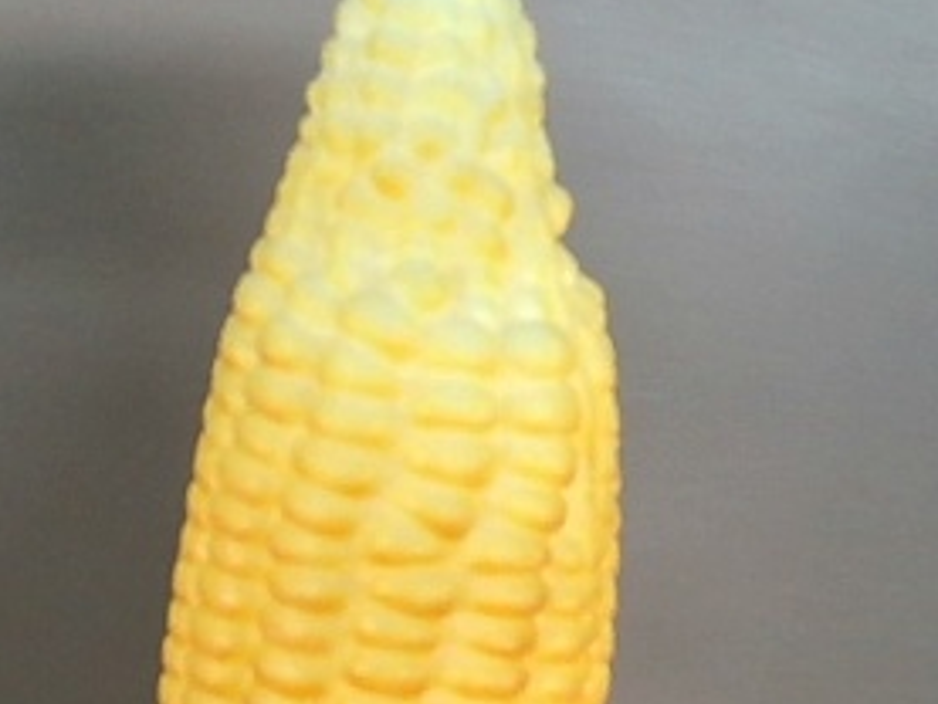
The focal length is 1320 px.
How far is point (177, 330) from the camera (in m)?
0.23
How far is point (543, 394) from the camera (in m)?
0.11
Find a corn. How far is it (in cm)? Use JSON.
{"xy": [394, 587], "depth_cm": 10.8}
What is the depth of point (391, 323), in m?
0.11
